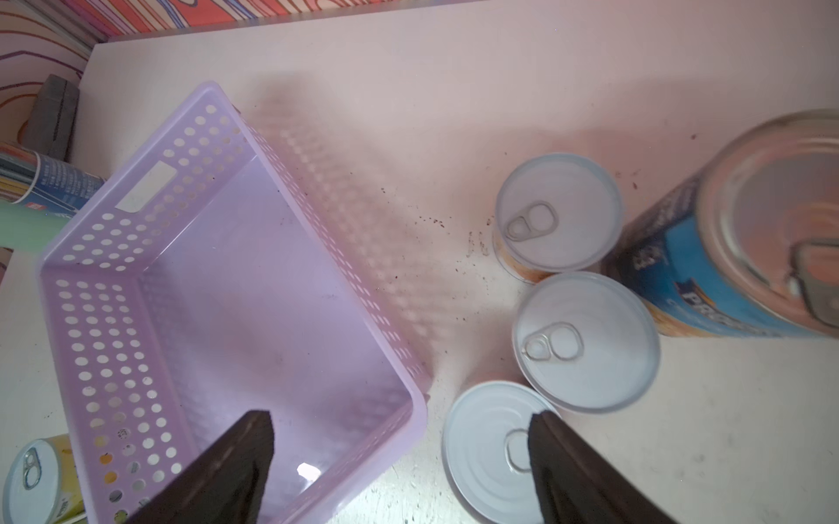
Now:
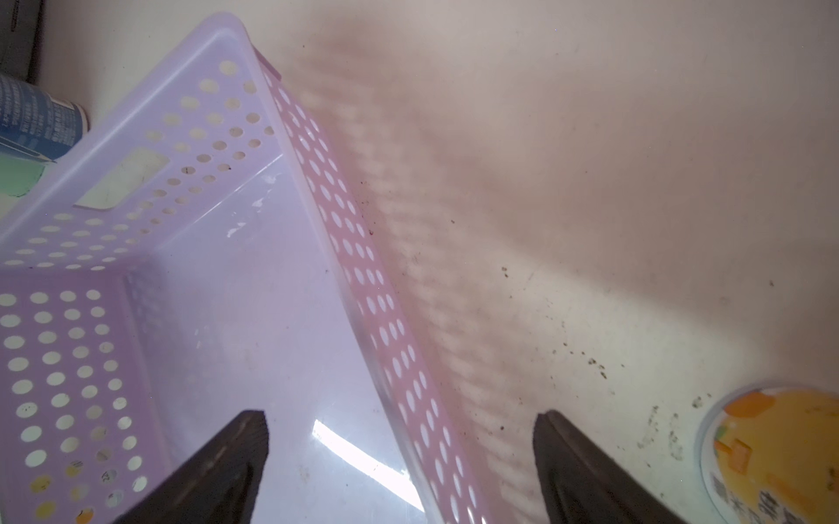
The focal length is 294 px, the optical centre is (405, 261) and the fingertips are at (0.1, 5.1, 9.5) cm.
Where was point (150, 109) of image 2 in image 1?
[170, 134]
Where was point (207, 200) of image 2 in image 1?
[199, 204]
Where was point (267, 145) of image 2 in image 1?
[238, 159]
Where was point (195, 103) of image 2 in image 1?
[193, 132]
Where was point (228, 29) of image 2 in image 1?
[211, 87]
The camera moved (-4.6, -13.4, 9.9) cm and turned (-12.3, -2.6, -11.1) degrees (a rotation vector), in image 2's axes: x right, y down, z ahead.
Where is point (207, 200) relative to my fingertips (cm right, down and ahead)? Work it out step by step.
Same point in image 1: (199, 204)
Lens distortion: small
Without the rotation = (199, 204) rotated by (12.3, 2.6, 11.1) degrees = (224, 97)
Parallax in y = 97 - 200 = -103 px
Pixels from centre = 97 - 261 = -164 px
Depth = (focal length * move down - pixels from centre * move ahead) / parallax = (294 * (-13.4) - (-164) * 9.9) / (-103) = (-3939.6 - (-1623.6)) / (-103) = -2316 / (-103) = 22.5 cm
Right of the camera ≈ -15.1 cm
Down from the camera ≈ -4.4 cm
Offset = (right, down, depth) - fingertips = (-15.1, -4.4, 22.5) - (0.1, 5.1, 9.5) = (-15.2, -9.5, 13.0) cm
If I closed now, would that point be between the fingertips? no
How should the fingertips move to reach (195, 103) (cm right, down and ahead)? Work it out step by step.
Same point in image 1: (193, 132)
Lens distortion: small, but non-square pixels can throw off triangulation
Depth by eye ≈ 16.2 cm
Right of the camera ≈ -11.5 cm
Down from the camera ≈ -8.1 cm
Offset = (right, down, depth) - fingertips = (-11.5, -8.1, 16.2) - (0.1, 5.1, 9.5) = (-11.6, -13.2, 6.7) cm
If I closed now, would that point be between the fingertips? no
